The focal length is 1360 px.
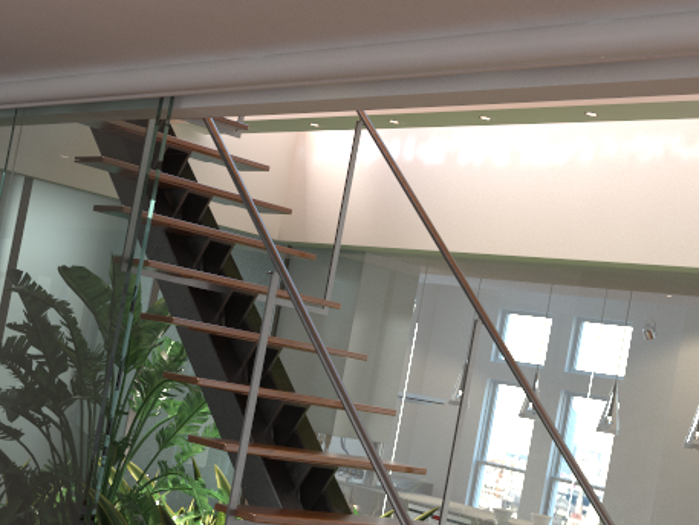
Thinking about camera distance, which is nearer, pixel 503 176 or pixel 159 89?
pixel 159 89

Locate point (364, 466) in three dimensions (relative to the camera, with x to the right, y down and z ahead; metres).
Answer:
(0.05, 0.62, 4.16)

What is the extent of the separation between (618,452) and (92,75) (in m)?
2.71

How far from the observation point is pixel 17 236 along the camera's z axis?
4.53 metres

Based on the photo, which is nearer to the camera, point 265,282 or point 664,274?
point 664,274

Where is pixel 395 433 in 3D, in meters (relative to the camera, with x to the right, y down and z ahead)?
(0.23, 0.85, 6.69)

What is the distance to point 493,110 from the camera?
207 inches

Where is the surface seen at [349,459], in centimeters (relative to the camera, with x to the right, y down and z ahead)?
(0, 60, 413)

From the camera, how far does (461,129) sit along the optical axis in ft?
21.4

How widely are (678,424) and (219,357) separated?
200cm

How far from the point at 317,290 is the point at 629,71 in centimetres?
481

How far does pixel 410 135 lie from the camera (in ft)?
22.4

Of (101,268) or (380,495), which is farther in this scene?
(380,495)

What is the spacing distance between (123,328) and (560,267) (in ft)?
8.55

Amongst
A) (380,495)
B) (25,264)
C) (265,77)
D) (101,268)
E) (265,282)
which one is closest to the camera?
(265,77)

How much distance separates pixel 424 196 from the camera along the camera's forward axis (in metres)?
6.64

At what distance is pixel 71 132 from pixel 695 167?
2447 millimetres

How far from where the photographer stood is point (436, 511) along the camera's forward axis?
635 cm

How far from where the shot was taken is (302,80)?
334 cm

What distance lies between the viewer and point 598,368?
18.9ft

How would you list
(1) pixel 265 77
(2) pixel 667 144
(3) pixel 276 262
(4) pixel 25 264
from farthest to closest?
(2) pixel 667 144 > (4) pixel 25 264 > (3) pixel 276 262 > (1) pixel 265 77

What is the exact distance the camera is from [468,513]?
6.18 m

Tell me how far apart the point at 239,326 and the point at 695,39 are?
2601 millimetres
